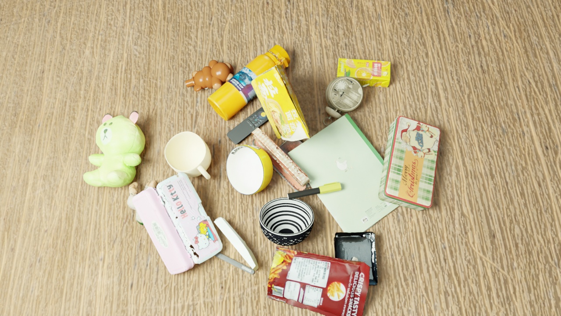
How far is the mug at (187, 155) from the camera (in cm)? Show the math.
Edge pixels: (190, 131), (190, 177)
Real size ~ 10.9 cm
Apparent size = 177 - 131 = 46 px
Focal length ~ 400 px
Depth = focal length * real size / apparent size = 400 * 10.9 / 46 = 94.8 cm
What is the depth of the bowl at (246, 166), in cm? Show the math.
Edge pixels: (248, 144), (248, 195)
Real size ~ 11.8 cm
Apparent size = 195 - 144 = 51 px
Depth = focal length * real size / apparent size = 400 * 11.8 / 51 = 92.5 cm
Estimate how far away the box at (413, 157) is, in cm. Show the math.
Edge pixels: (416, 120), (403, 206)
Real size ~ 20.1 cm
Apparent size = sqrt((416 - 403)**2 + (206 - 120)**2) = 87 px
Depth = focal length * real size / apparent size = 400 * 20.1 / 87 = 92.4 cm
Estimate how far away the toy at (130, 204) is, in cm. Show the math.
Edge pixels: (155, 180), (139, 224)
Real size ~ 10.8 cm
Apparent size = sqrt((155 - 139)**2 + (224 - 180)**2) = 47 px
Depth = focal length * real size / apparent size = 400 * 10.8 / 47 = 91.9 cm
